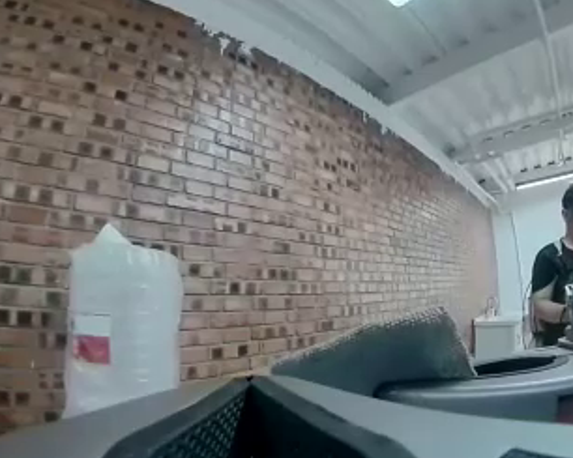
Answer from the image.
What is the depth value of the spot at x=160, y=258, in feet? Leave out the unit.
1.9
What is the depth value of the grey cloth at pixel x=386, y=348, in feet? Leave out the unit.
0.4
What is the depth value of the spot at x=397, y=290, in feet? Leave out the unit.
6.0
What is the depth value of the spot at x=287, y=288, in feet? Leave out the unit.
4.0
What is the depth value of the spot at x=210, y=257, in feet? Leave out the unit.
3.3
